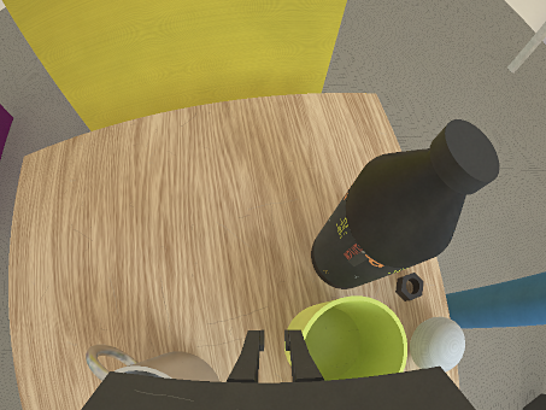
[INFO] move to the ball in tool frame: right by 14.4 cm; down by 5.3 cm; forward by 5.2 cm
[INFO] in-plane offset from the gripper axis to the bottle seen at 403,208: right by 6.0 cm; up by 6.9 cm
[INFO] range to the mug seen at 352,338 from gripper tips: 13.7 cm
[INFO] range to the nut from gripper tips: 19.1 cm
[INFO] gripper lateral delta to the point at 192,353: left by 7.7 cm
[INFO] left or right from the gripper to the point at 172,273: left
